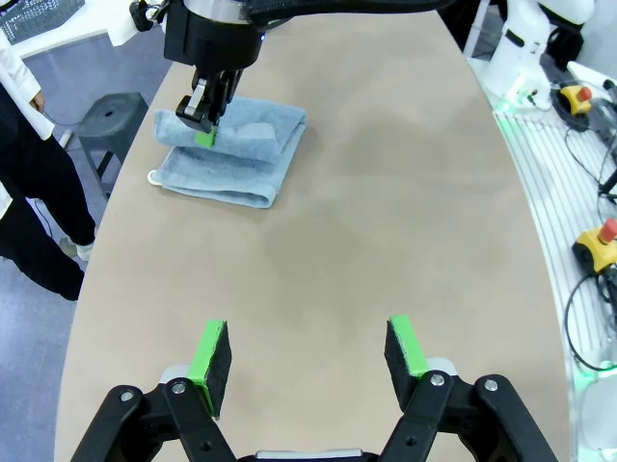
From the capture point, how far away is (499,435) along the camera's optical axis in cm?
7.4

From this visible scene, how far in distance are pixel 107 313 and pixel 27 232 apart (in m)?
0.67

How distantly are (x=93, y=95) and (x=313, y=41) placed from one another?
207.5 centimetres

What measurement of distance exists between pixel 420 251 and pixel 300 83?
0.35 m

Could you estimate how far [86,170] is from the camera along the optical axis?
1.61 metres

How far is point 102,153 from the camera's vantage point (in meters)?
1.48

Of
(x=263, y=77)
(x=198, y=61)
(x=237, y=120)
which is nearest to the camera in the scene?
(x=198, y=61)

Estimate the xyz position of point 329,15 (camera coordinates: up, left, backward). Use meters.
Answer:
(0.512, -0.050, -0.695)

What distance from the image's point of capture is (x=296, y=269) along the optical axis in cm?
38.9

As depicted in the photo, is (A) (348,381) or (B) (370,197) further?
(B) (370,197)

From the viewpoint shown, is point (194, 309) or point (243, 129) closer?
point (194, 309)

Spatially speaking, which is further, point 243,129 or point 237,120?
point 237,120

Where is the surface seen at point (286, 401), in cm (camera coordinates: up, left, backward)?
(-16.2, 2.1, -31.7)

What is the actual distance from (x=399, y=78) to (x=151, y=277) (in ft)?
1.70

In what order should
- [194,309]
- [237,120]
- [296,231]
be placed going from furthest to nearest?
[237,120] > [296,231] > [194,309]

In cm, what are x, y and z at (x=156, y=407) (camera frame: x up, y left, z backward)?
(-5.1, 4.5, -8.9)

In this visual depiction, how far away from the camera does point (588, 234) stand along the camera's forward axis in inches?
20.47

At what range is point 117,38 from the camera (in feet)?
0.88

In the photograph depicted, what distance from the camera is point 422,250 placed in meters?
0.40

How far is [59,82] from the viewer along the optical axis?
2.08 m

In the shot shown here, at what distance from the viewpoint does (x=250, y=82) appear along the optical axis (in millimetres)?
558

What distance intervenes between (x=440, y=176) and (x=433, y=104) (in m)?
0.16

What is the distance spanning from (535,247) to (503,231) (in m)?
0.05
